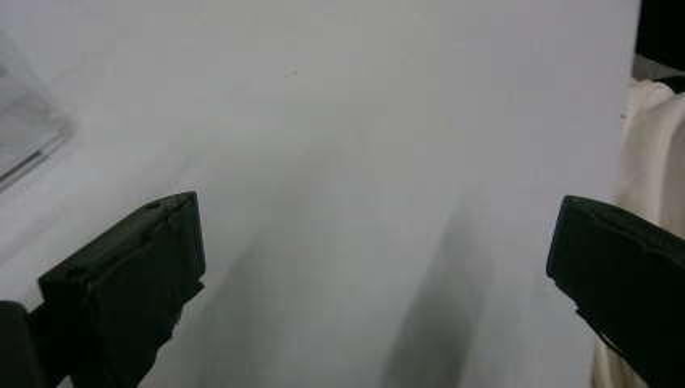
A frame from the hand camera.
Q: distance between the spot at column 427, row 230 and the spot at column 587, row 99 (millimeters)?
132 millimeters.
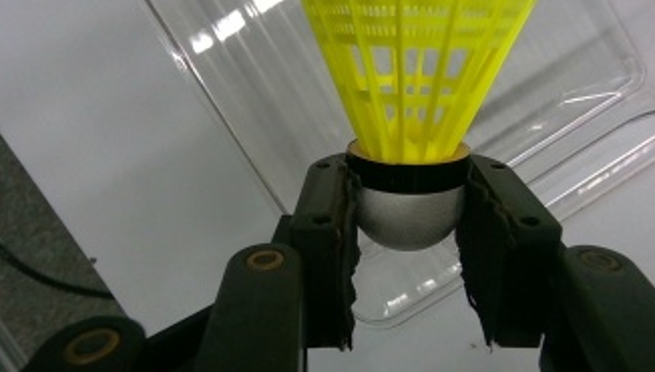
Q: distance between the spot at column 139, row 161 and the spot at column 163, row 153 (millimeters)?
10 millimeters.
